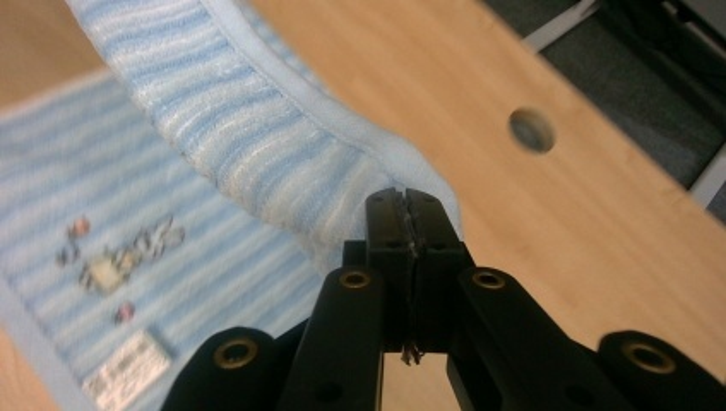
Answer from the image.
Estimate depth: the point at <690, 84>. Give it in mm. The point at <690, 84> appears at a camera distance of 1253 mm.
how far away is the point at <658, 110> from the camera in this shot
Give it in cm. The point at <658, 110> is at a depth of 118.1 cm.
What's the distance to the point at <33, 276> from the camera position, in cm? Seen from the camera, the point at <33, 276> lies at a depth of 22.2 cm.
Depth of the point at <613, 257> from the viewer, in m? The point at <613, 257> has a depth from the camera of 0.327 m.
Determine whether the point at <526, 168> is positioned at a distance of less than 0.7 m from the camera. yes
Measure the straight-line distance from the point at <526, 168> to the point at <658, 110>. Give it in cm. The real-world distance between the point at <526, 168> and the point at <658, 110> is approximately 119.0 cm.
